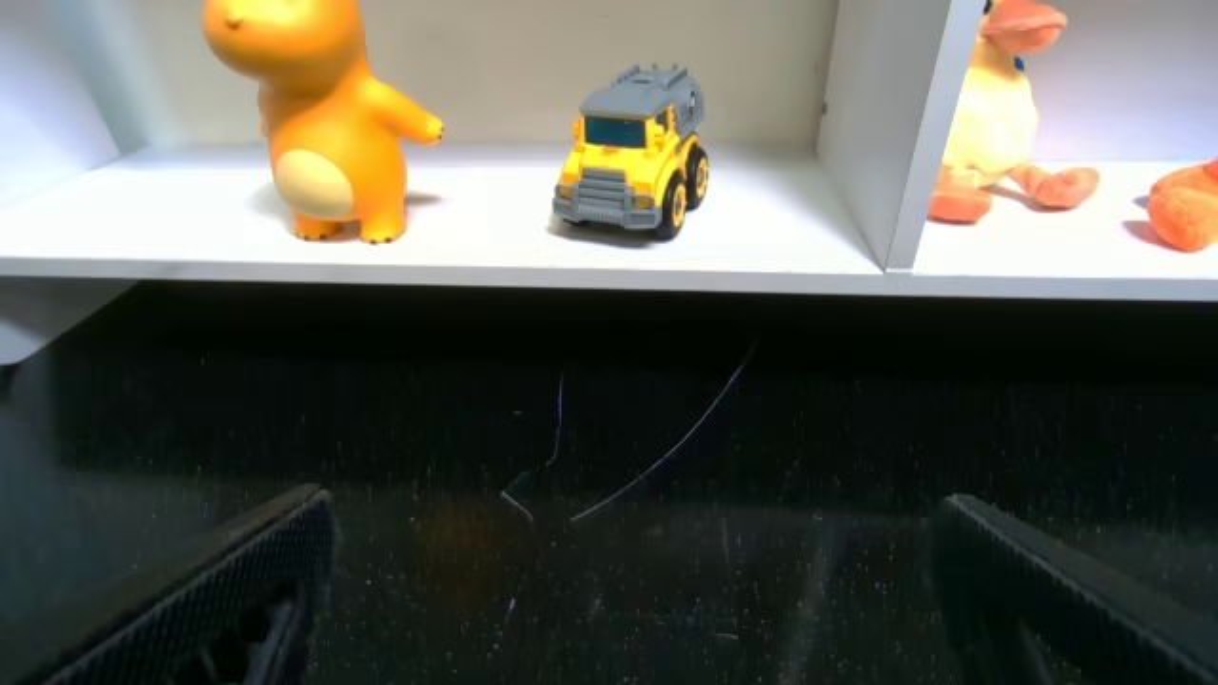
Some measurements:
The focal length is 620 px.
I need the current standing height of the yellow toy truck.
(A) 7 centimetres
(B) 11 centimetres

(A) 7 centimetres

